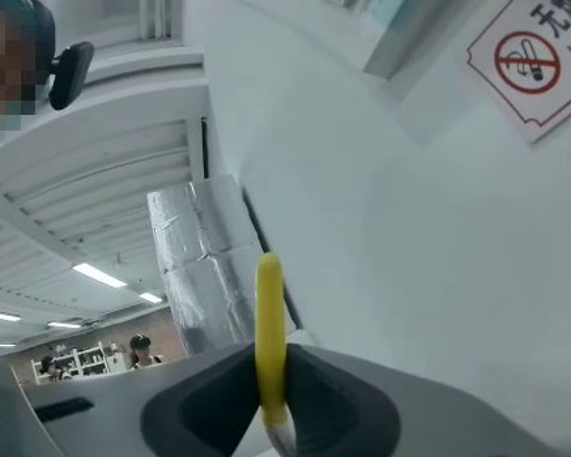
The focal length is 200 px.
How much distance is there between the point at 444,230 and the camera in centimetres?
20.3

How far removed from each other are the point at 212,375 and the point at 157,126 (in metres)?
1.85

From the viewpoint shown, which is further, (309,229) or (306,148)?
(309,229)

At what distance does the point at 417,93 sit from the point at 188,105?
4.341 feet

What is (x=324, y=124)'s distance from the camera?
1.143 ft

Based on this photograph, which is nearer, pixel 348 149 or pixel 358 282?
pixel 348 149

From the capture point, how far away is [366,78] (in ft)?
0.82

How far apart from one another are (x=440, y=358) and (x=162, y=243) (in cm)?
79.0

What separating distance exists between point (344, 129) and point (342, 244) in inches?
8.13

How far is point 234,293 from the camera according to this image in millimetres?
607

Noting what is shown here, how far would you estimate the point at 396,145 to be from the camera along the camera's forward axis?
240 millimetres

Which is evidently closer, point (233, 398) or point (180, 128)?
point (233, 398)

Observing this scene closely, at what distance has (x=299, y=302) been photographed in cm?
58.8

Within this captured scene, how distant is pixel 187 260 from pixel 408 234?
2.063ft

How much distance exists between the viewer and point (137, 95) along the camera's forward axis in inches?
33.76

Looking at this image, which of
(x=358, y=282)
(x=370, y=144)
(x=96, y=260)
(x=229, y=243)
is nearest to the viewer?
(x=370, y=144)

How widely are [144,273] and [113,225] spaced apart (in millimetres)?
2033

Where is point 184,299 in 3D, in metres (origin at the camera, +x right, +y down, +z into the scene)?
(-0.320, 0.221, 0.557)

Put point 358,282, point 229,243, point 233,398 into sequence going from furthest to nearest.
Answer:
point 229,243
point 358,282
point 233,398

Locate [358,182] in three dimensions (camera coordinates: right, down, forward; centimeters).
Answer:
(11.9, -7.7, 31.2)

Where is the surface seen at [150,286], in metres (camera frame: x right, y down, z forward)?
(-3.362, 1.390, 4.194)

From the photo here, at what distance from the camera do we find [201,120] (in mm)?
1279

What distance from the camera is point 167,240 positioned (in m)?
0.63
